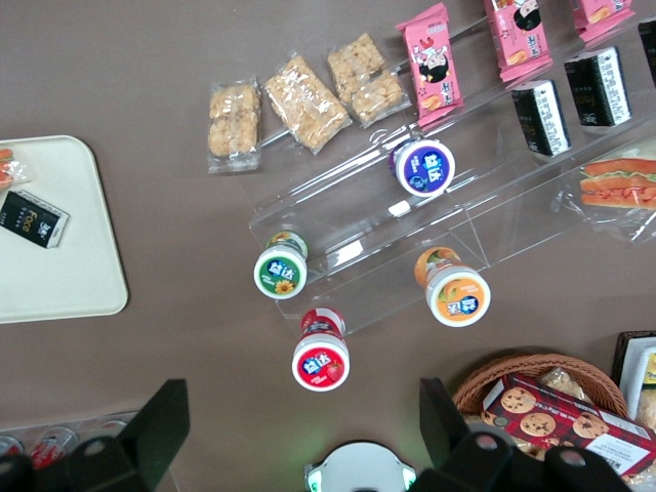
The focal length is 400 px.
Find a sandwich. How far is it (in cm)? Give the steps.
Pixel: (620, 183)
Edges: (618, 159), (618, 207)
Size in the image = 207 - 159 = 48 px
Real size ≈ 4.5 cm
Distance from the camera = focal length · real size / size in the image = 400 · 4.5 / 48 = 37.5 cm
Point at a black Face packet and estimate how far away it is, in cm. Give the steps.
Pixel: (31, 217)
Edges: (23, 237), (42, 200)
Size in the image = √((42 - 23)² + (237 - 200)²) = 42 px
Real size ≈ 5.7 cm
Distance from the camera = focal length · real size / size in the image = 400 · 5.7 / 42 = 54.3 cm
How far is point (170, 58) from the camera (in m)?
0.509
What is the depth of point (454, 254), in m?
0.416
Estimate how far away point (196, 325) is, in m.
0.616
